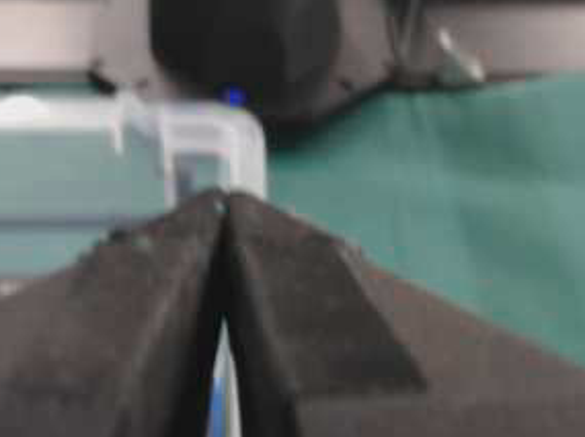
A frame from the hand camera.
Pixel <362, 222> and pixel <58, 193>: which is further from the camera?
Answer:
pixel <362, 222>
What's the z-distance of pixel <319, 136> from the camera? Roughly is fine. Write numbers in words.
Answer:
seventy-four centimetres
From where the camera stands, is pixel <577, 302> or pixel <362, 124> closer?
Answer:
pixel <577, 302>
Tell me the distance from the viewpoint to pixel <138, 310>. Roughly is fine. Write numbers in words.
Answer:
ten centimetres
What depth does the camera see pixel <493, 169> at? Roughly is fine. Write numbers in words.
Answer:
seventy-two centimetres
